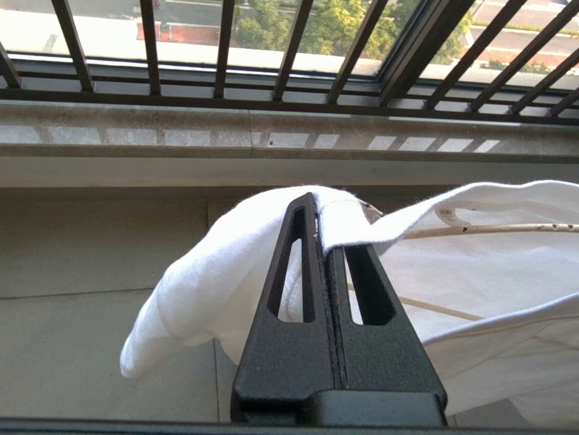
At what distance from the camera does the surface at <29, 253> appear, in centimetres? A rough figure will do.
100 cm.

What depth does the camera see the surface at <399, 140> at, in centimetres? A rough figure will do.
About 101 cm from the camera.

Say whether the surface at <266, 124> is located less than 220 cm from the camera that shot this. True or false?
True

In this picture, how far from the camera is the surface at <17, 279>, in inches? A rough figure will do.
Roughly 38 in from the viewpoint.

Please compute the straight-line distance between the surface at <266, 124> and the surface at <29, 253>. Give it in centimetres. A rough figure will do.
Approximately 70 cm.

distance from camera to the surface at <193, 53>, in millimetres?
Looks like 864 mm.

